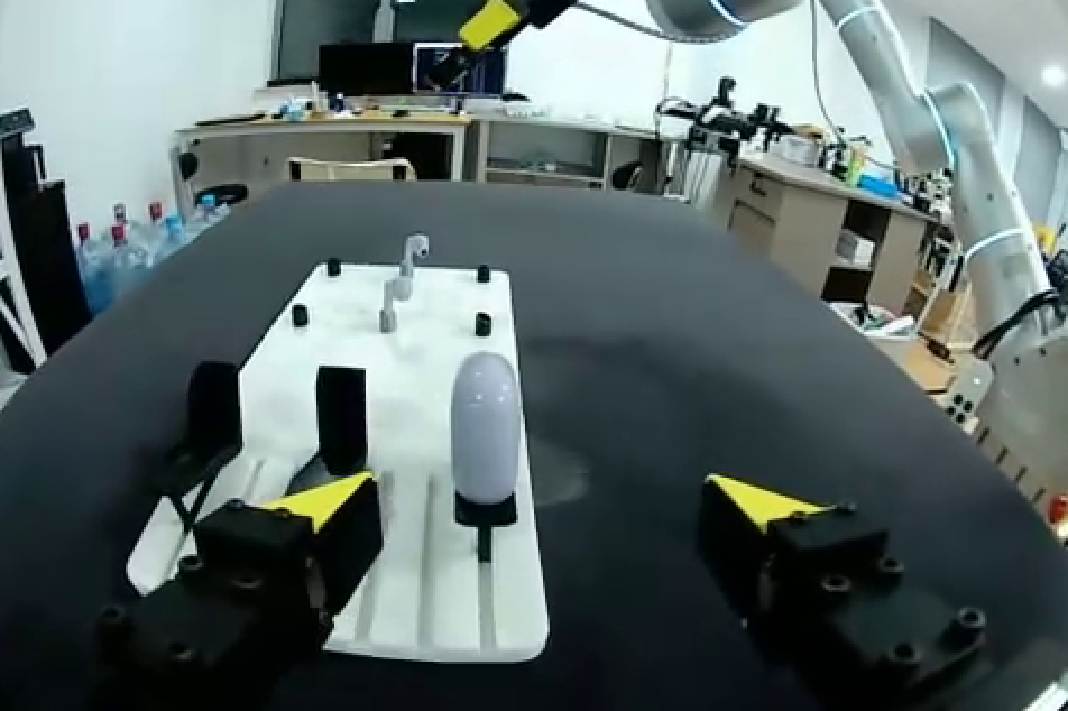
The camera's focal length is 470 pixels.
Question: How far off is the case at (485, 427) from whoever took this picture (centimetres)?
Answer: 14.5 cm

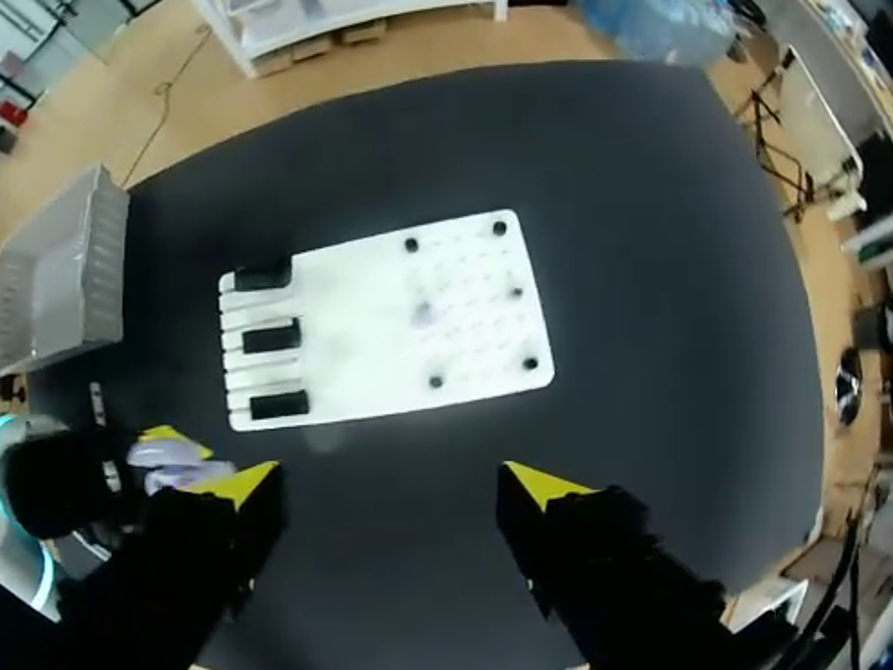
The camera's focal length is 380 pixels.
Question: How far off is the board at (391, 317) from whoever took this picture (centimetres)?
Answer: 32.8 cm

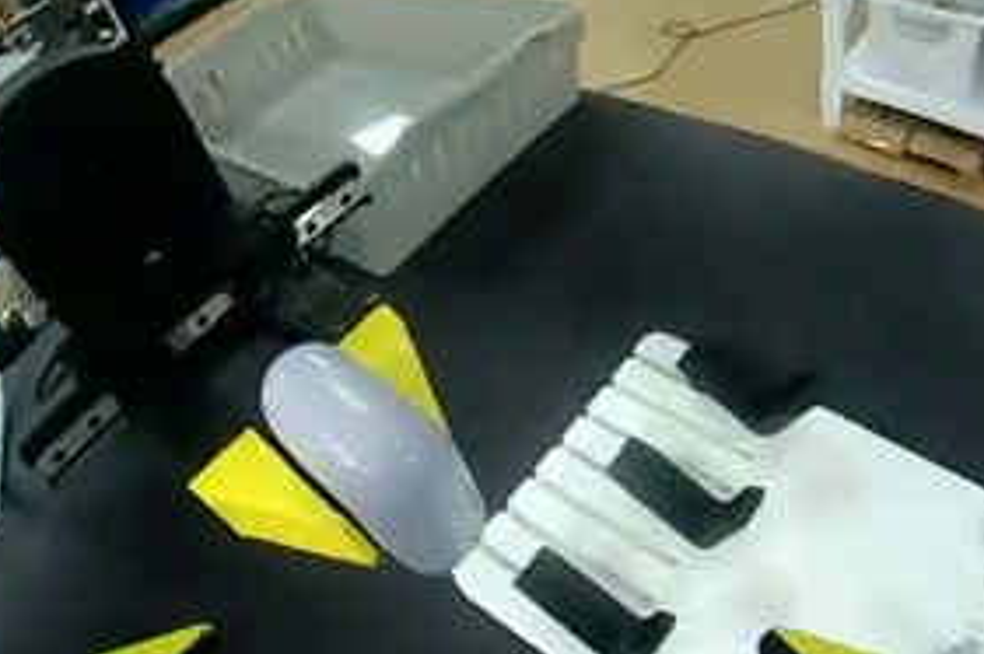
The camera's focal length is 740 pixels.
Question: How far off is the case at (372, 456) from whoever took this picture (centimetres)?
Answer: 13.4 cm

